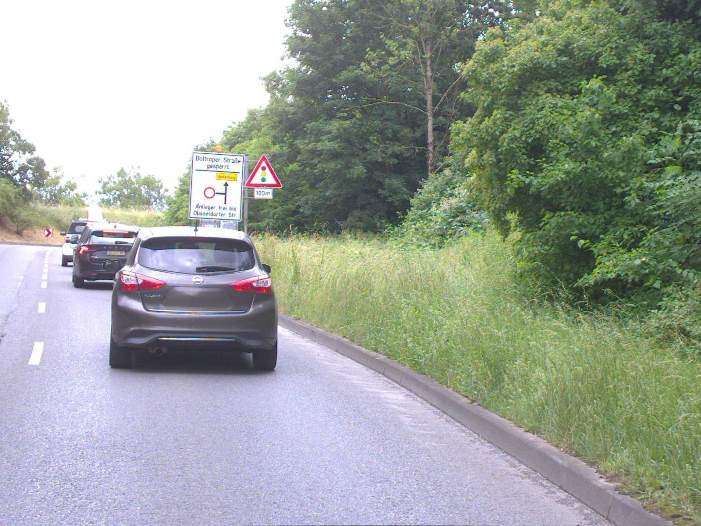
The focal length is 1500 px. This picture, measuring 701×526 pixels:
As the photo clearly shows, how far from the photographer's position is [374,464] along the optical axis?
1005cm

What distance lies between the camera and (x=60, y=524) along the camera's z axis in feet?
25.5

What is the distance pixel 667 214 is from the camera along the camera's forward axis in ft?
53.8

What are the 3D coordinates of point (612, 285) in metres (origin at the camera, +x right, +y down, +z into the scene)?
(3.11, 0.27, 17.78)

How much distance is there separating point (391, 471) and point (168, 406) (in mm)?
3884

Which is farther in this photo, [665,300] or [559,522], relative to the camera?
[665,300]

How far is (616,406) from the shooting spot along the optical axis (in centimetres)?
945

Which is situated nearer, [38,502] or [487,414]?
[38,502]

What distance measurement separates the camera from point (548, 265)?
1865cm

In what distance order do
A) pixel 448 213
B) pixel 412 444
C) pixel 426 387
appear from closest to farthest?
1. pixel 412 444
2. pixel 426 387
3. pixel 448 213

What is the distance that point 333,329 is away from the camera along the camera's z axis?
20.7 meters

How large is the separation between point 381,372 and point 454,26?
4195cm

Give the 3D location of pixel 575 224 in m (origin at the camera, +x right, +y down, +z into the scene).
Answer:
(2.54, -0.43, 16.92)

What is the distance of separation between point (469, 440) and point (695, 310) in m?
3.95

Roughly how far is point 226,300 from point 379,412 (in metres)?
2.99

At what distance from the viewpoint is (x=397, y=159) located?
173 ft

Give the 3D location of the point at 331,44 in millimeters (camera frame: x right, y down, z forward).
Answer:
(-710, -7918, 54717)

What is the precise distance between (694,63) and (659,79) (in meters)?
0.50

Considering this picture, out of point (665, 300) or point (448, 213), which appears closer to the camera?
point (665, 300)

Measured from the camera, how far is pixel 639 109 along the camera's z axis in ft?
57.3

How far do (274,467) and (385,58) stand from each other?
132 feet

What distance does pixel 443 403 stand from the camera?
43.5 ft

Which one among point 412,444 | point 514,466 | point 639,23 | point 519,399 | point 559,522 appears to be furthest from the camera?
point 639,23
